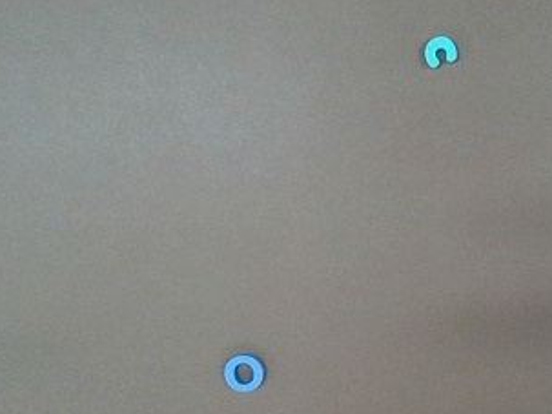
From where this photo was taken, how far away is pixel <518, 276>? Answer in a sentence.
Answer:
Its depth is about 56.5 cm.
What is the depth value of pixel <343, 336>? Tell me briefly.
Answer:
Looks like 59.2 cm.
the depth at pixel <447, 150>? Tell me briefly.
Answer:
Depth: 56.7 cm.
